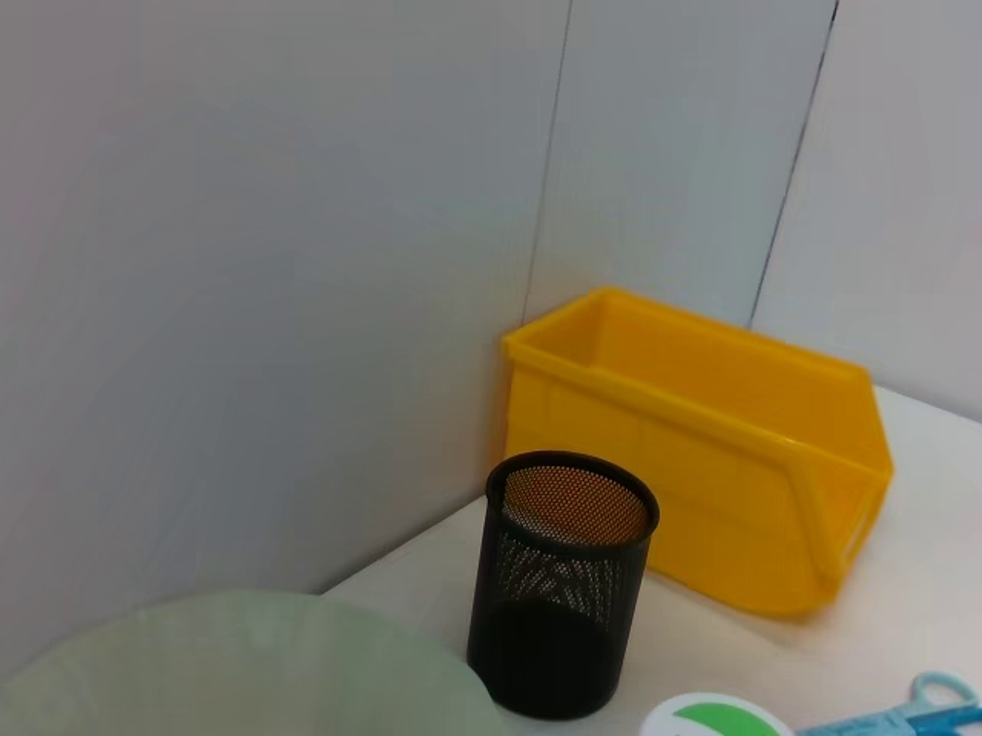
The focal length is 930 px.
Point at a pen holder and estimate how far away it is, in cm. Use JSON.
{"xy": [559, 600], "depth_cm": 42.5}
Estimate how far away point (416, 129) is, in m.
0.451
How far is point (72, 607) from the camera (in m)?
0.385
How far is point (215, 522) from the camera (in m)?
0.435
